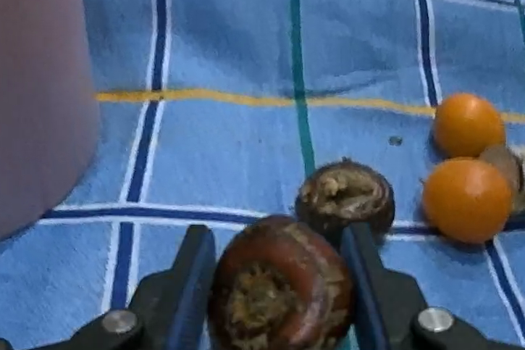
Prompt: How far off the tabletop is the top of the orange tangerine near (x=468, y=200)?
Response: 2.8 centimeters.

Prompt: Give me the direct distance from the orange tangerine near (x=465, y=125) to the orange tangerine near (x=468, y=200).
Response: 5.2 centimeters.

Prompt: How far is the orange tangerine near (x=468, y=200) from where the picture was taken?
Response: 16.5 centimeters.

